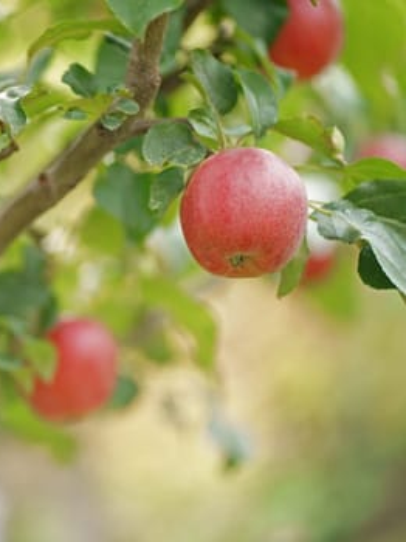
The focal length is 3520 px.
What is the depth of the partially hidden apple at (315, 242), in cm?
315.0
